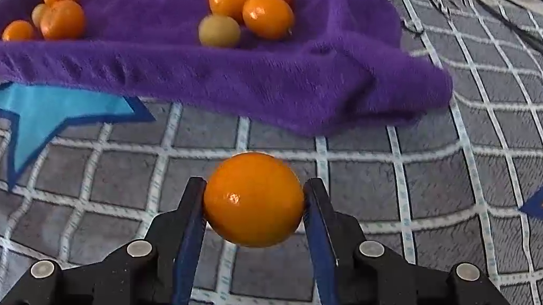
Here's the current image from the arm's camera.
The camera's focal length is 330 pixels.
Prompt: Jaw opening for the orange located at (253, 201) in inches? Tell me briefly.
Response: Just about 1.3 inches.

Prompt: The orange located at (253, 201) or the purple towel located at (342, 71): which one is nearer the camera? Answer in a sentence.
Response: The nearer one is the orange.

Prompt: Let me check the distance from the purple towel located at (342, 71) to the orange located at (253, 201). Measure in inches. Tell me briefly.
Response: Best guess: 3.4 inches.

